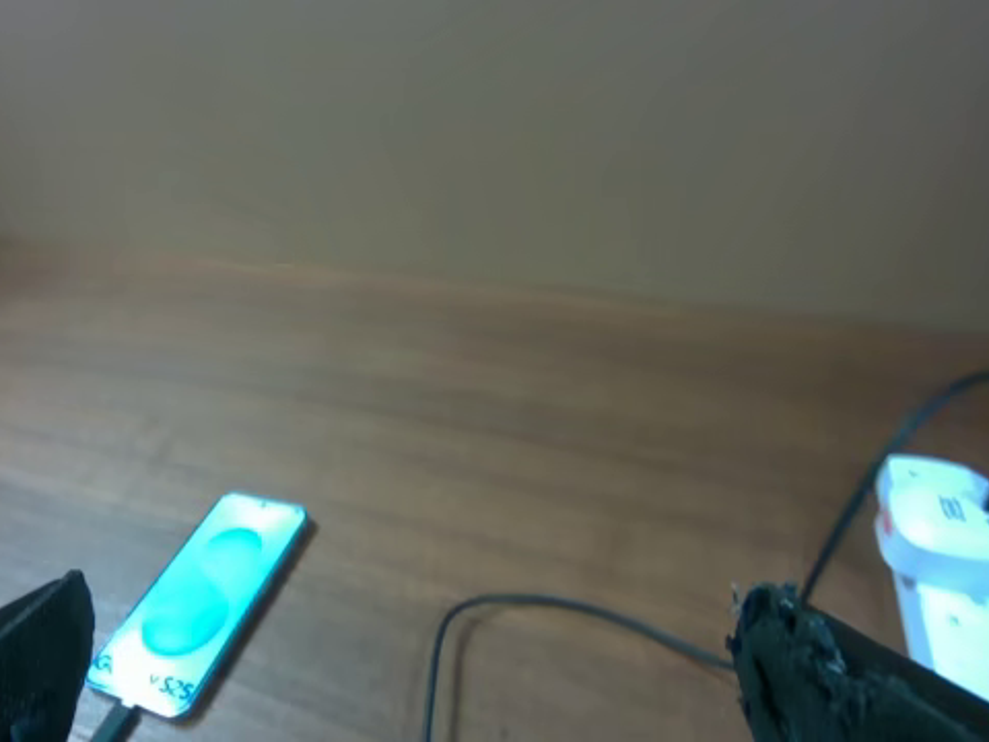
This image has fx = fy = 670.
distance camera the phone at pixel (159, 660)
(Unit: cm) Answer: 36 cm.
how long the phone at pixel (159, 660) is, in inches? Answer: 6 in.
